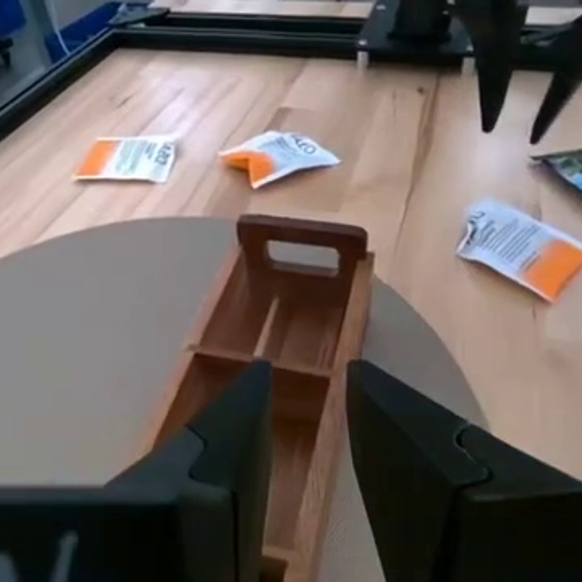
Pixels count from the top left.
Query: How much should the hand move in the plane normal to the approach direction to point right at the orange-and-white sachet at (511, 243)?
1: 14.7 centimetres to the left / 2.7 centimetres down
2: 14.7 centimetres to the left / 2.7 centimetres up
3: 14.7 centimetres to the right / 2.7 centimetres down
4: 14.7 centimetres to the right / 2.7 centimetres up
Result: 3
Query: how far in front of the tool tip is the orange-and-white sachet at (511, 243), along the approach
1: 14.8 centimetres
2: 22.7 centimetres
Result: 2
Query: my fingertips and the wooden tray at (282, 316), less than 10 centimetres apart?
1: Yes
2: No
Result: 2
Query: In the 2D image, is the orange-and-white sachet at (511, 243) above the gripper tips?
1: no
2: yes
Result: 2
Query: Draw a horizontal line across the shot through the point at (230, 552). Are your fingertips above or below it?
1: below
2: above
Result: 2
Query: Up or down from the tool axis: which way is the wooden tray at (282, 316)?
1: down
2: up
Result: 1
